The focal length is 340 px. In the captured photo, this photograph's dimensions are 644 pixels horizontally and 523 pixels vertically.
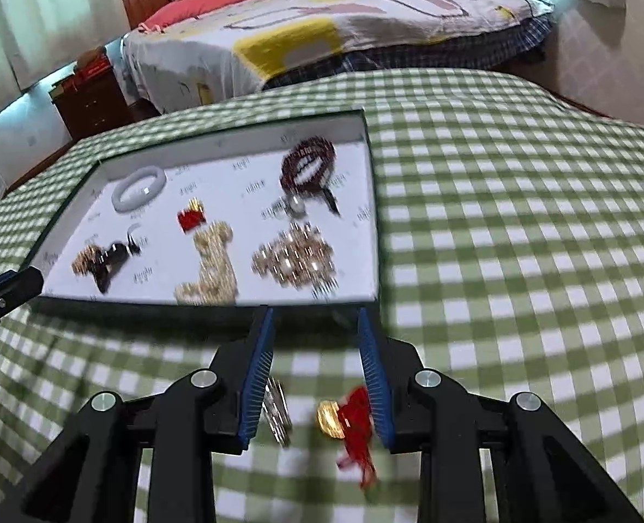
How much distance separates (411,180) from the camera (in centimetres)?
27.0

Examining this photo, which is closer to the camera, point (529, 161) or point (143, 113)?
point (529, 161)

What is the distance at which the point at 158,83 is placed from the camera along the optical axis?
108.8cm

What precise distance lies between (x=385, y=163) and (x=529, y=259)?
154 millimetres

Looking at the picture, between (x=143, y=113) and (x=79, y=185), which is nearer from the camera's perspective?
(x=79, y=185)

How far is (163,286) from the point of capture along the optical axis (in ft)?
0.77

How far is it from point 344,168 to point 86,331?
26.3 centimetres

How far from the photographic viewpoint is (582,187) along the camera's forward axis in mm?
232

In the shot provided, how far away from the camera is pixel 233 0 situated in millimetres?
1574

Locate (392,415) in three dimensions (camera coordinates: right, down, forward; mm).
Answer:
(17, 37, 72)

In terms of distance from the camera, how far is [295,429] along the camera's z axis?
15.9cm

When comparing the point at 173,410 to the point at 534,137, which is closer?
the point at 173,410

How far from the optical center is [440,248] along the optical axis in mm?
219

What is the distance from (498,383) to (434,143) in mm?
234

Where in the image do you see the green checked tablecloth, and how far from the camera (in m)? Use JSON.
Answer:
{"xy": [535, 235], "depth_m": 0.210}

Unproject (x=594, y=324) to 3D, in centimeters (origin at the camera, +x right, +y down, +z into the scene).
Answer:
(17.0, 4.4, 15.7)

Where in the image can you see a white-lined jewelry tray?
[368, 220]

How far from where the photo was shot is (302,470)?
144mm

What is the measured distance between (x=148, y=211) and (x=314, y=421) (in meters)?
0.26
